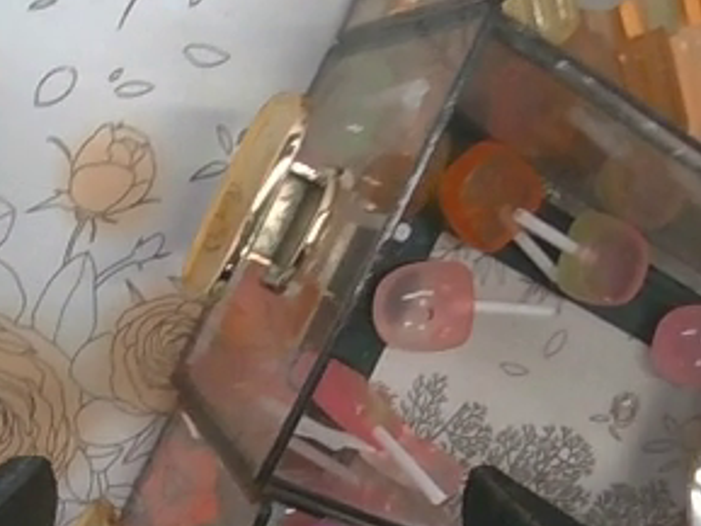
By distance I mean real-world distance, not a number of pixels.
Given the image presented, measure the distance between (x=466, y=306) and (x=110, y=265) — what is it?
0.078 m

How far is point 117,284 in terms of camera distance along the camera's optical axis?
0.635 ft

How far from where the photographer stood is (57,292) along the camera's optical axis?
0.620ft

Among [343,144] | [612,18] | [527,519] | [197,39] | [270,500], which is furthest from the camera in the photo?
[612,18]

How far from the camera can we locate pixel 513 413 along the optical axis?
0.764 ft

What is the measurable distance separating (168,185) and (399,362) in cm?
6.7

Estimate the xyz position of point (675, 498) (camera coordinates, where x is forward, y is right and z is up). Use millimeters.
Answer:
(255, 86, -62)

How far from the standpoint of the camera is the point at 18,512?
0.402 ft

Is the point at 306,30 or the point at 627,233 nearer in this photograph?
the point at 306,30

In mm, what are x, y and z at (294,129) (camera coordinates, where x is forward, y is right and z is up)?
(181, -11, 25)

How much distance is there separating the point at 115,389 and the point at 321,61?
3.19 inches

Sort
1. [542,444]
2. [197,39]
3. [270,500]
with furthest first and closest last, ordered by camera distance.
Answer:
1. [542,444]
2. [197,39]
3. [270,500]

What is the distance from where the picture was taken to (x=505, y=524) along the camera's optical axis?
0.120 m

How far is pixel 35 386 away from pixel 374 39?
96 mm

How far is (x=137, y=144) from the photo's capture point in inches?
7.55

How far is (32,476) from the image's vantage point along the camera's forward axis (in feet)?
0.430

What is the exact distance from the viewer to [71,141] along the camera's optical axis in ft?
0.613

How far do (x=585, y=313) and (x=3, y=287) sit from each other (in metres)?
0.136

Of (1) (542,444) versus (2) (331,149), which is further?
(1) (542,444)

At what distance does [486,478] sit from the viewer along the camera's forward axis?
0.444 ft

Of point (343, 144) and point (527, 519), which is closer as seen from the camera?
point (527, 519)

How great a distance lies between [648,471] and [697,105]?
3.63 inches

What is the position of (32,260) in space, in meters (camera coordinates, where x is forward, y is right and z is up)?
(0.186, -0.063, 0.001)
